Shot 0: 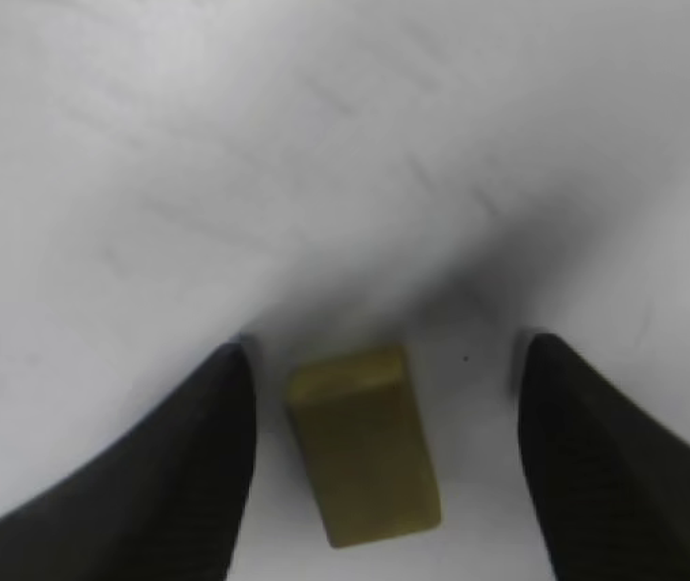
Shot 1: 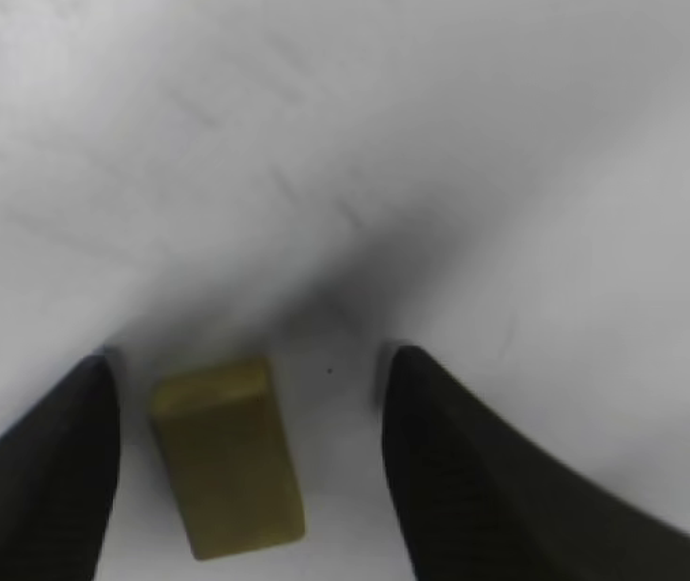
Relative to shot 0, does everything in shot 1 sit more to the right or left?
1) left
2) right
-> 1) left
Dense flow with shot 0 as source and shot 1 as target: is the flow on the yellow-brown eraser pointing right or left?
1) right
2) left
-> 2) left
